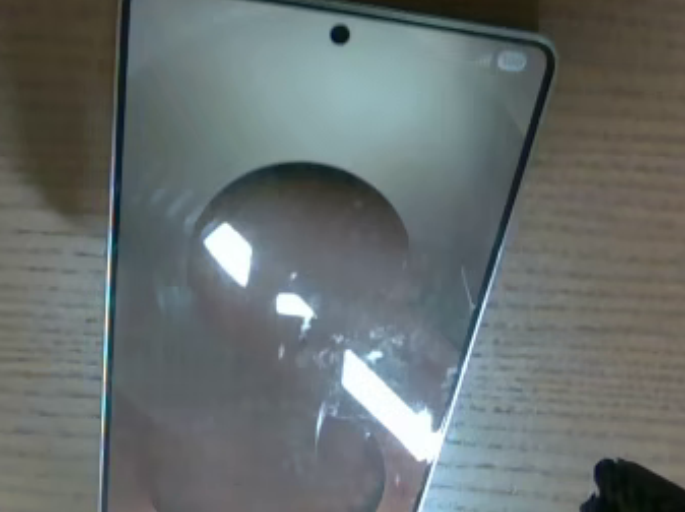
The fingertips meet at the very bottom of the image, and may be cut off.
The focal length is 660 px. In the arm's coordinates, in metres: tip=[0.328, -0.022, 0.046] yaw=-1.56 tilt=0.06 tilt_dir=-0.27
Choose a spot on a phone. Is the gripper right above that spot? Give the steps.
Phone: at (322, 143)
Going straight down, the gripper lands at: (276, 336)
Offset right in the image ≈ 0.007 m
Offset up in the image ≈ 0.041 m
Image right, in the arm's axes = (cos(yaw), sin(yaw)) = (cos(-1.56), sin(-1.56)) = (0.011, -1.000)
Image up, in the arm's axes = (-sin(yaw), cos(yaw)) = (1.000, 0.011)
Move = offset right × image right + offset up × image up = 0.007 × (0.011, -1.000) + 0.041 × (1.000, 0.011) = (0.041, -0.007) m
Goal = tip + move = (0.328, -0.022) + (0.041, -0.007) = (0.369, -0.029) m
Length of the move = √(0.041² + (-0.007)²) = 0.042 m
Lined up (within 0.02 m)? 0.042 ≥ 0.02, so no
